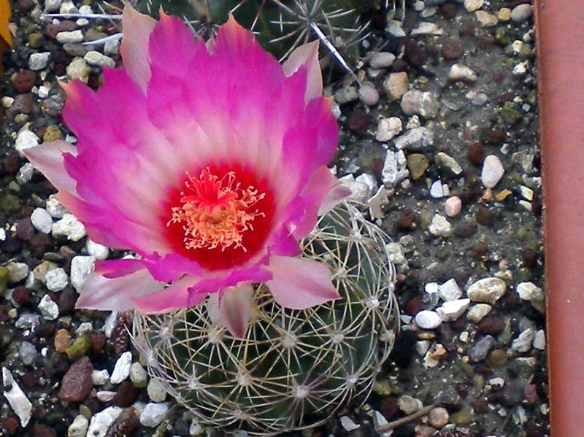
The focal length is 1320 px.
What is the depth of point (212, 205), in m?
0.236
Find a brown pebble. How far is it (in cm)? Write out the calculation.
Pixel: (77, 381)
Edge pixels: (68, 401), (87, 357)
Size in the image = √((87 - 68)² + (401 - 357)²) = 48 px
Real size ≈ 1.1 cm
Depth = focal length · real size / size in the image = 1320 · 1.1 / 48 = 30.3 cm
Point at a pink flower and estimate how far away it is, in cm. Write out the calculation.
Pixel: (198, 171)
Edge pixels: (163, 13), (239, 334)
Size in the image = √((239 - 163)² + (334 - 13)²) = 330 px
Real size ≈ 5.8 cm
Depth = focal length · real size / size in the image = 1320 · 5.8 / 330 = 23.2 cm
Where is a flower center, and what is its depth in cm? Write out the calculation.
Pixel: (216, 211)
Edge pixels: (166, 225), (265, 195)
Size in the image = √((265 - 166)² + (225 - 195)²) = 103 px
Real size ≈ 1.9 cm
Depth = focal length · real size / size in the image = 1320 · 1.9 / 103 = 24.3 cm
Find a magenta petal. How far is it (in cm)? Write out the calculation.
Pixel: (117, 291)
Edge pixels: (77, 299), (163, 282)
Size in the image = √((163 - 77)² + (299 - 282)²) = 88 px
Real size ≈ 1.5 cm
Depth = focal length · real size / size in the image = 1320 · 1.5 / 88 = 22.5 cm
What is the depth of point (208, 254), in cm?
23.8
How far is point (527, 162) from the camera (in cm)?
32.2
